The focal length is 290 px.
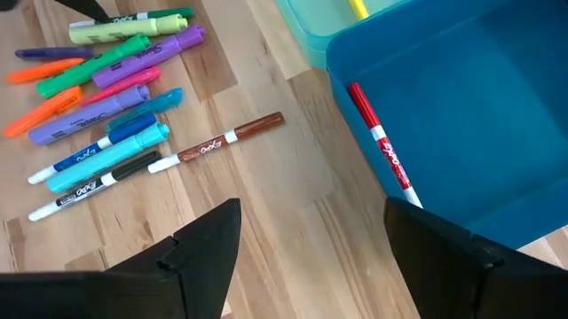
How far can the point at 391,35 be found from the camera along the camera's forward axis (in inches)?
9.60

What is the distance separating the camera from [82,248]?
0.27 m

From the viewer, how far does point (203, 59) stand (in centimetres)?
29.6

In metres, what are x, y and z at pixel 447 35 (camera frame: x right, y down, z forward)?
(0.152, -0.119, 0.275)

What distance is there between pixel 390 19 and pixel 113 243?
1.016ft

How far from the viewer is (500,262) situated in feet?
0.20

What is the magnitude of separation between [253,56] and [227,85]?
4.0 cm

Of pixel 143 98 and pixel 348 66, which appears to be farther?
pixel 143 98

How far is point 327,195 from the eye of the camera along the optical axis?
257mm

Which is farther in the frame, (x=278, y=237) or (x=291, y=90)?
(x=291, y=90)

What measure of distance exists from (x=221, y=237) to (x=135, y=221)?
226 mm

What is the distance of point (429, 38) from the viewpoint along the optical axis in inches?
10.83

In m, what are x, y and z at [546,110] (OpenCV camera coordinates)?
(0.226, -0.043, 0.252)

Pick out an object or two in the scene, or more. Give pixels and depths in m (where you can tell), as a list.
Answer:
- table (311, 221): 0.254 m
- brown marker (217, 142): 0.270 m
- red marker (382, 146)

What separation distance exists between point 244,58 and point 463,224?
0.25 meters

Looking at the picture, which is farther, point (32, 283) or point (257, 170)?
point (257, 170)

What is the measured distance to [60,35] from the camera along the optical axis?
31.9 cm

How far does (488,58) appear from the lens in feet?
0.88
